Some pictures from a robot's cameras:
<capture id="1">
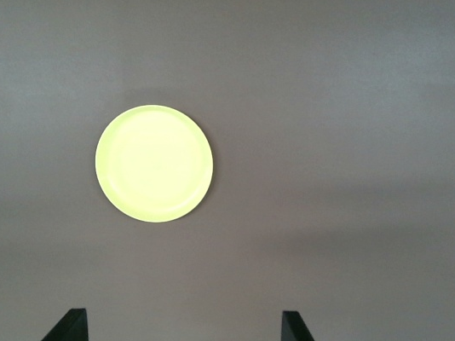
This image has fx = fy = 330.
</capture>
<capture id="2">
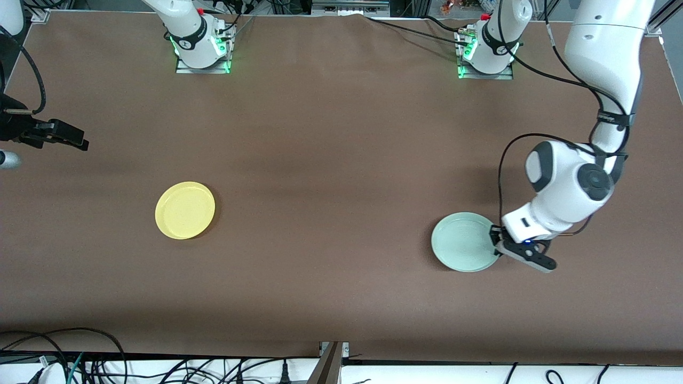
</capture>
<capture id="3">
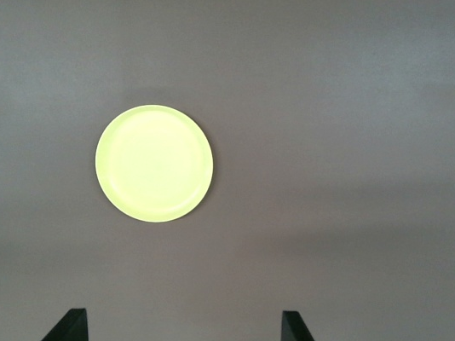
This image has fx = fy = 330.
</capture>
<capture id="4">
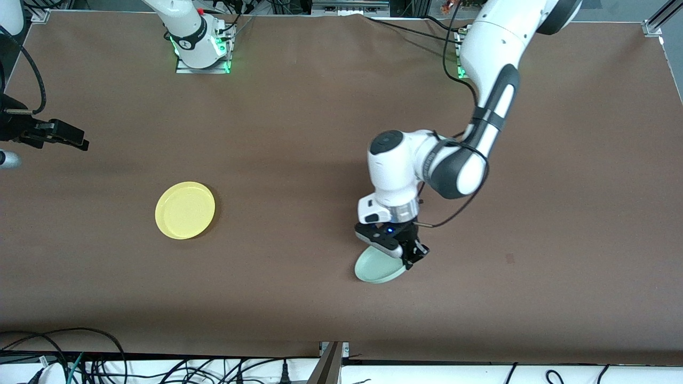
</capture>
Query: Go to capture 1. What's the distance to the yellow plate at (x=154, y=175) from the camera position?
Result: ~531 mm
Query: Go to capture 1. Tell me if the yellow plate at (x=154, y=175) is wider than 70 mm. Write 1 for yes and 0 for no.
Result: 1
